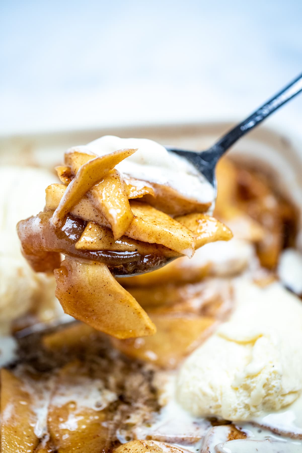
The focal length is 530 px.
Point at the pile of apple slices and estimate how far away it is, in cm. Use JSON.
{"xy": [110, 238], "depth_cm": 22.9}
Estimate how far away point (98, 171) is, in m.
0.223
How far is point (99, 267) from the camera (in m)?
0.230
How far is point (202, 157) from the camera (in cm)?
30.1
